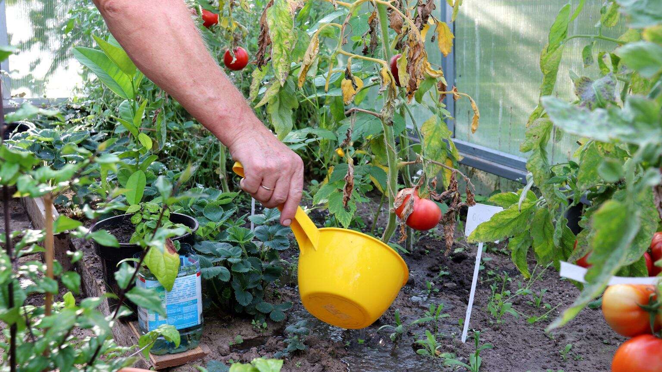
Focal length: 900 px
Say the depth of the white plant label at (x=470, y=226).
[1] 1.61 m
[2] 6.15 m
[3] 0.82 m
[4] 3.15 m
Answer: 1
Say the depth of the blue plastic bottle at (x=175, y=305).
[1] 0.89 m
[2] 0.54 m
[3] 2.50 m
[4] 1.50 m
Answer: 4
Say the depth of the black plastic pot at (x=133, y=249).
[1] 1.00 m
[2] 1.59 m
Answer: 2
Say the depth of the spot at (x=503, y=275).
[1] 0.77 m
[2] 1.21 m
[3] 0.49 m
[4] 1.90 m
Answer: 4
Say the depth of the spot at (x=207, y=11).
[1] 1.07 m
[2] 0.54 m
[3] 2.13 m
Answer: 3
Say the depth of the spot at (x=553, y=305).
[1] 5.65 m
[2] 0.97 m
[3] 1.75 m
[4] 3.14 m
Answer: 3
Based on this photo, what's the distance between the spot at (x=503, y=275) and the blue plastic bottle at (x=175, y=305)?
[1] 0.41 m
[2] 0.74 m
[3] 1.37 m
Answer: 2
